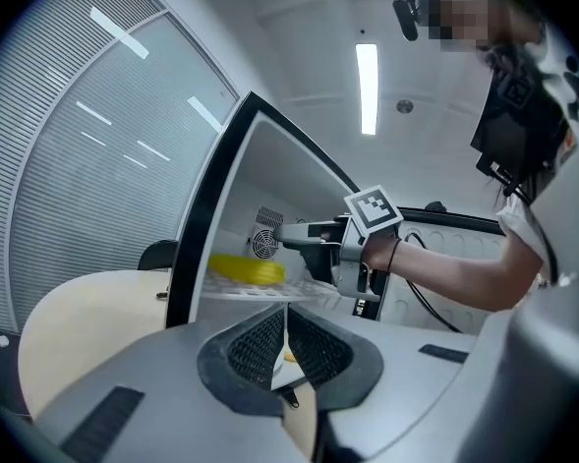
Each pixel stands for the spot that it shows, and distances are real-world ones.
Length of the straight line joining pixel (384, 278) and pixel (362, 214)?
~21.8 cm

Pixel (362, 214) is how far from the camera?
~19.6 cm

Which is farther from the spot the photo was taken from, pixel (296, 300) or pixel (362, 305)?
Pixel (362, 305)

What's the camera's distance to pixel (365, 237)?
~18.4 cm

How much distance separates the camera from pixel (267, 93)?
~147.2 cm

